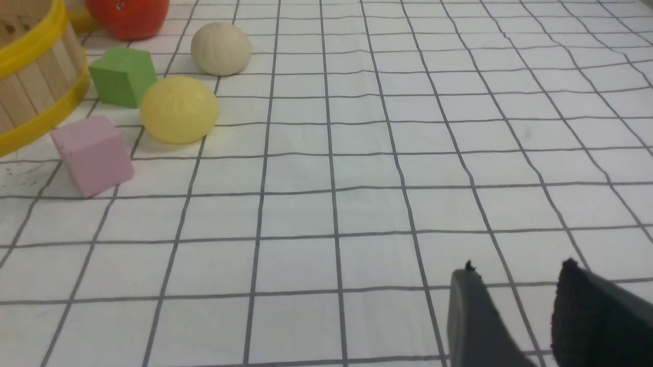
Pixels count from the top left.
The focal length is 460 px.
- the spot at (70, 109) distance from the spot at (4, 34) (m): 0.11
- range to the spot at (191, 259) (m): 0.27
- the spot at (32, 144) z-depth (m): 0.34
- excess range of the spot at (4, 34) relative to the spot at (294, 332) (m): 0.17
